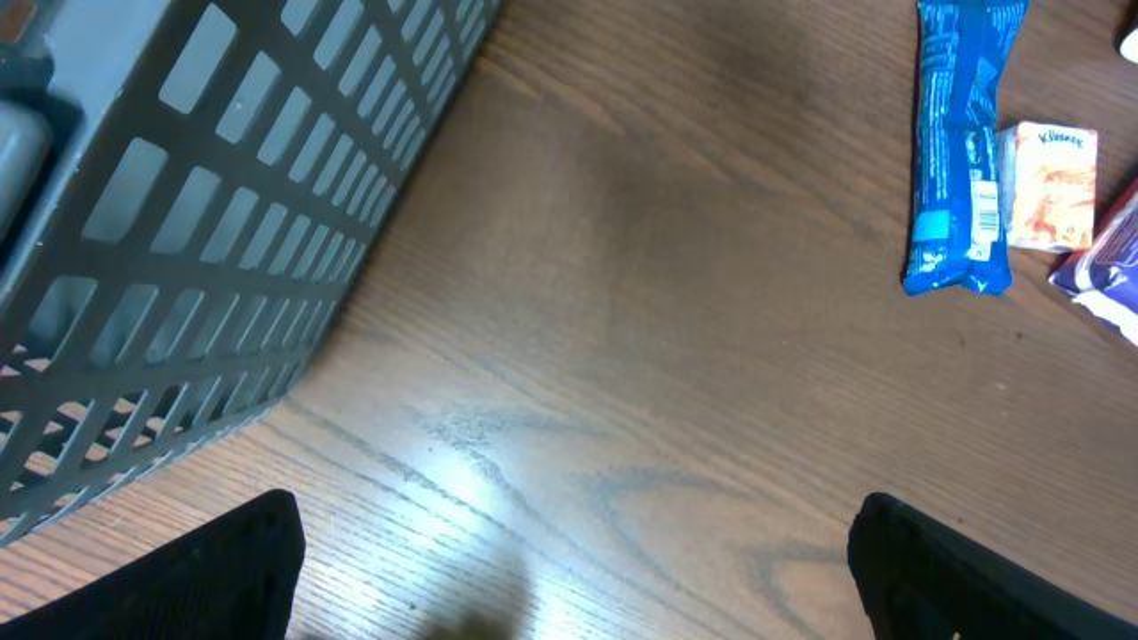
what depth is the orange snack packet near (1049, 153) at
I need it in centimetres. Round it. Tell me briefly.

It's about 35cm away.

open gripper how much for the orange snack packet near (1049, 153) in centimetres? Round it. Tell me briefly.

Best guess: 5cm.

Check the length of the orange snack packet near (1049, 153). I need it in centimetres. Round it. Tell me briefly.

I'd put the orange snack packet near (1049, 153) at 8cm.

